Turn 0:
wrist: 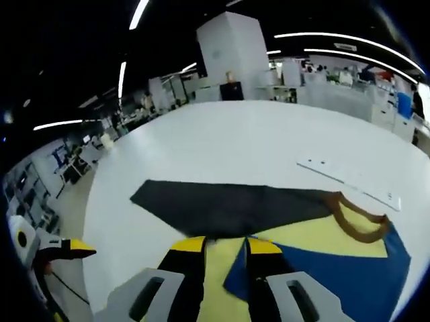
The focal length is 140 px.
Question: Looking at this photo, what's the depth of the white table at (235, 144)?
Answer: 0.428 m.

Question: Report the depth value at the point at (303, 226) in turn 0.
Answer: 0.177 m.

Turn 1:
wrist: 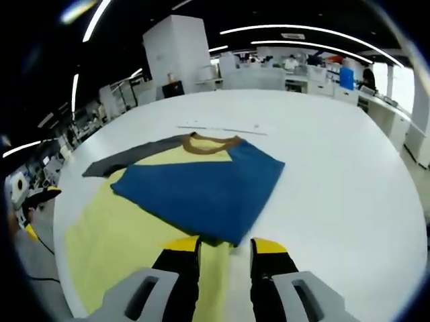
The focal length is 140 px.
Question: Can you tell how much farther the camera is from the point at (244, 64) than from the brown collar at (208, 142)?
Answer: 1.528 m.

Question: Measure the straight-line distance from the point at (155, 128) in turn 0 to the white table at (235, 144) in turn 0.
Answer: 0.768 m.

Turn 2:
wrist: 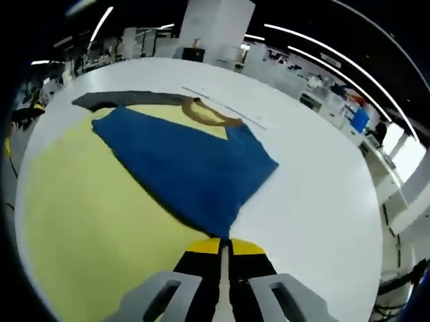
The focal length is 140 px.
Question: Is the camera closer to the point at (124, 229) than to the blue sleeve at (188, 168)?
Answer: Yes.

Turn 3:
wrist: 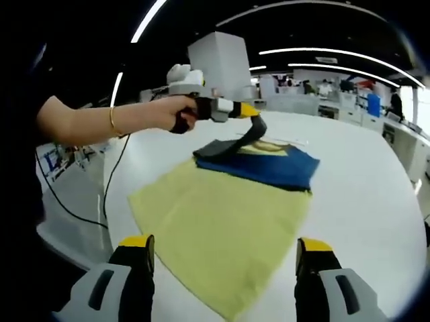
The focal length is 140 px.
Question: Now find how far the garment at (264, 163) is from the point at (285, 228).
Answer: 0.187 m.

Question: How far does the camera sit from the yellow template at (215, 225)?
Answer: 0.212 m.

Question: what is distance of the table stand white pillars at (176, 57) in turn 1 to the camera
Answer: 1.986 m.

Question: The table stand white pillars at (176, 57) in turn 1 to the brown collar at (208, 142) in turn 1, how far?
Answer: 2.859 m.

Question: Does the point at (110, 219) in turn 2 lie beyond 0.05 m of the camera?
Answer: Yes.

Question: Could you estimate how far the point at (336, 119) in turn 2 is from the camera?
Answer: 1.446 m.

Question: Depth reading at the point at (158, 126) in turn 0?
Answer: 0.946 m.

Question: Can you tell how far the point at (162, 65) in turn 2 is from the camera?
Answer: 0.651 m.

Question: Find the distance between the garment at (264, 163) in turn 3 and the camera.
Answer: 0.338 m.

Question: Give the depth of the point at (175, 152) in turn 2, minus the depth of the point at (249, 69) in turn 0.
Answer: -1.954 m.

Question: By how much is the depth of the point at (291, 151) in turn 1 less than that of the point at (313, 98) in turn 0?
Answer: 1.248 m.

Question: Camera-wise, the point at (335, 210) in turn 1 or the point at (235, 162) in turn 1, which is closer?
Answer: The point at (335, 210) in turn 1.

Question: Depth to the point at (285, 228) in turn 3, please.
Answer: 0.182 m.

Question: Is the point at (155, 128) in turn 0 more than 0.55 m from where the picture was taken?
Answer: Yes.

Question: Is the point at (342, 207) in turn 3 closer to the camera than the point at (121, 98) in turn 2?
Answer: Yes.

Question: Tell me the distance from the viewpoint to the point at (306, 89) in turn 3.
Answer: 4.049 m.

